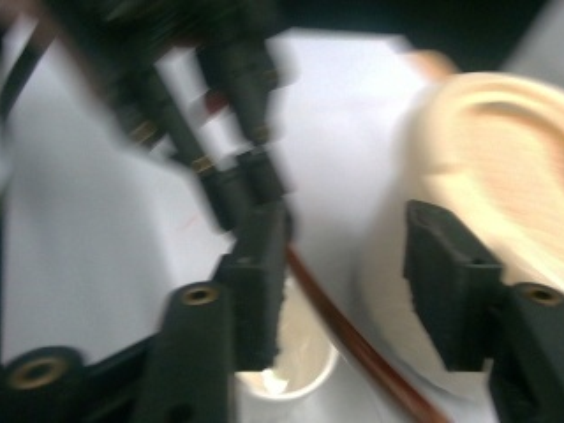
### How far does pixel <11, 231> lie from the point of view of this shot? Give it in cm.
27.3 centimeters

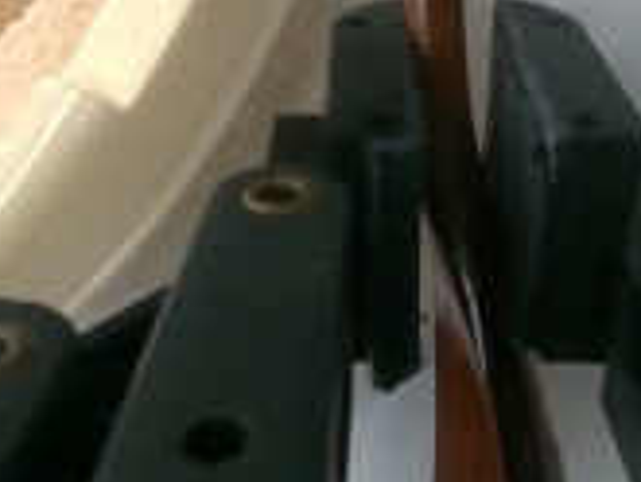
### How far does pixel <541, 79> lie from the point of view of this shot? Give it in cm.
8.9 centimeters

